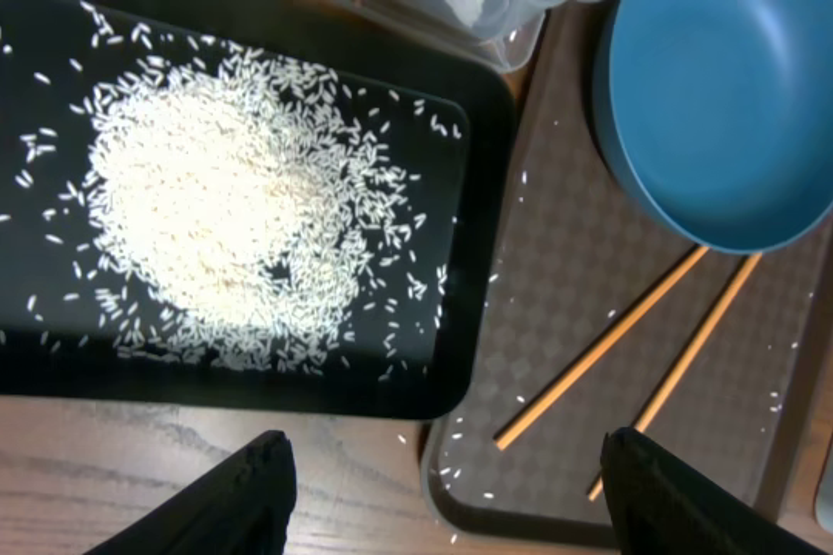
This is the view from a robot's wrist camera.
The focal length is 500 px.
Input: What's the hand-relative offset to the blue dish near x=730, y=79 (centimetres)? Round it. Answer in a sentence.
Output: To touch the blue dish, the robot must shift its gripper 20 cm to the right, 4 cm up and 30 cm forward.
